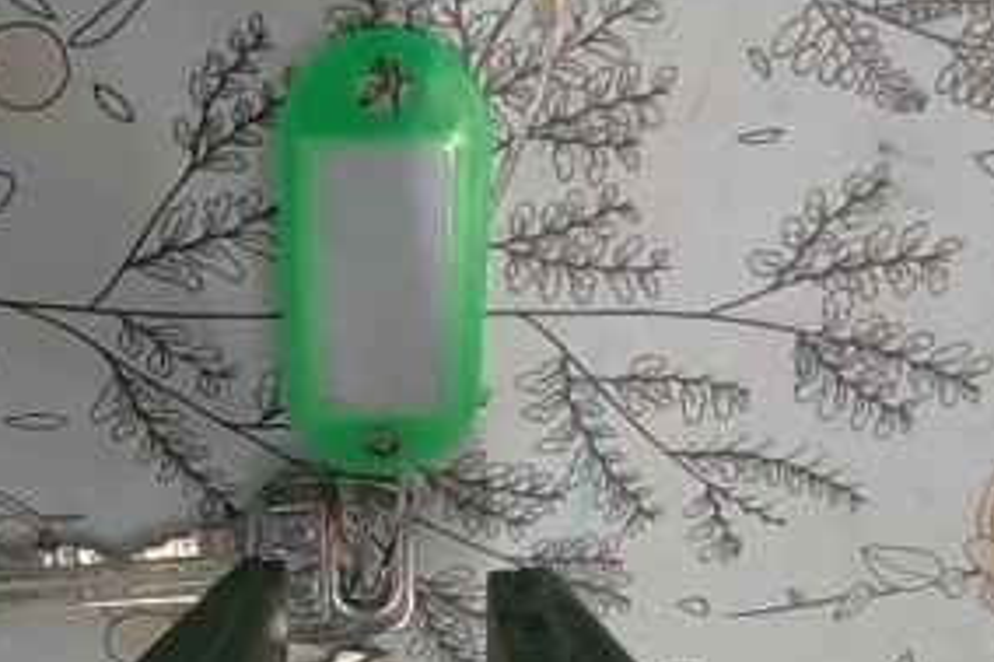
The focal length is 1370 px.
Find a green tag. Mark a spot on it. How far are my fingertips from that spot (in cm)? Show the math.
Where the fingertips would meet: pixel (376, 591), depth ≈ 14.9 cm
Green tag: pixel (383, 124), depth ≈ 14.0 cm
Forward = object depth − fingertip depth = 14.0 − 14.9 = -0.9 cm
Right of the fingertips ≈ 0.1 cm
Down from the fingertips ≈ -4.9 cm
Total distance = √(forward² + right² + down²) = √((-0.9)² + 0.1² + (-4.9)²) = 5.0 cm
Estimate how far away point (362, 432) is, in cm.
15.3
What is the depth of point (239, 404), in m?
0.15
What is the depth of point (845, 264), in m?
0.15
